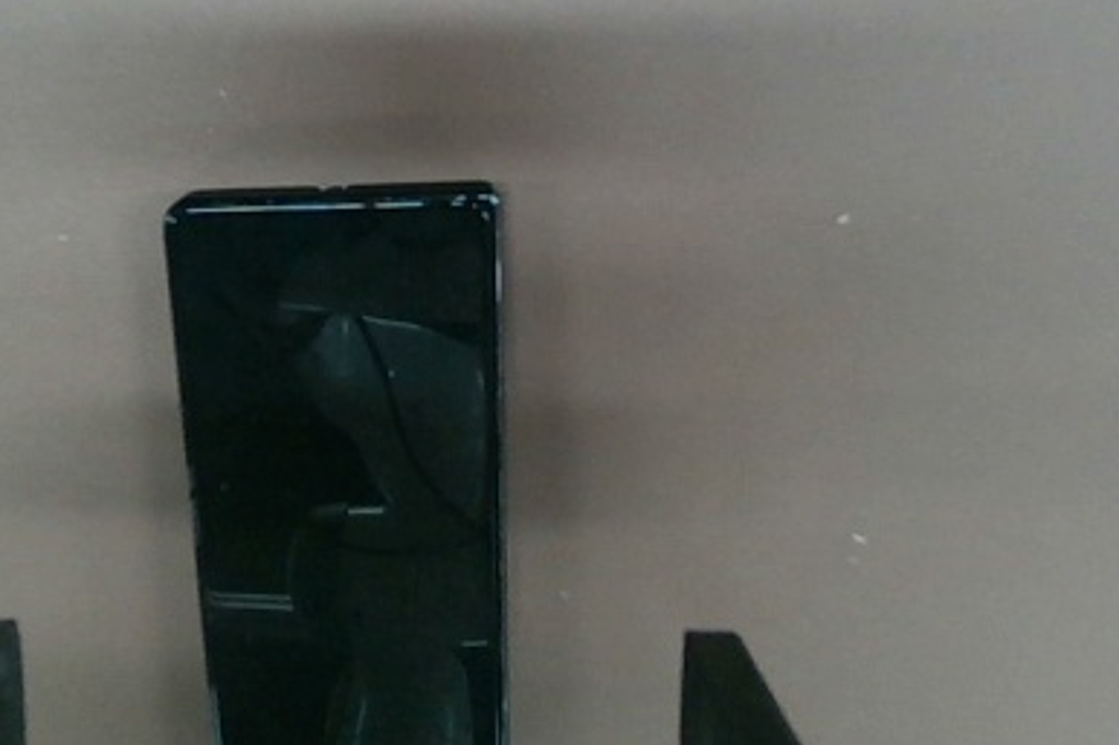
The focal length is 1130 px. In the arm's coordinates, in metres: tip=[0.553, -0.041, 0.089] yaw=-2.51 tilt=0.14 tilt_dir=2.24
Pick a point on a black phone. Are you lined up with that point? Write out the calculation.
Black phone: at (334, 314)
Going straight down, the gripper lands at: (380, 423)
Gap right in the image ≈ -0.010 m
Gap up in the image ≈ 0.026 m
Image right, in the arm's axes = (cos(yaw), sin(yaw)) = (cos(-2.51), sin(-2.51)) = (-0.807, -0.590)
Image up, in the arm's axes = (-sin(yaw), cos(yaw)) = (0.590, -0.807)
Move = gap right × image right + gap up × image up = -0.010 × (-0.807, -0.590) + 0.026 × (0.590, -0.807) = (0.023, -0.015) m
Target = tip + move = (0.553, -0.041) + (0.023, -0.015) = (0.576, -0.056) m
Distance to move = √(0.023² + (-0.015)²) = 0.027 m
Lined up (within 0.02 m)? 0.027 ≥ 0.02, so no
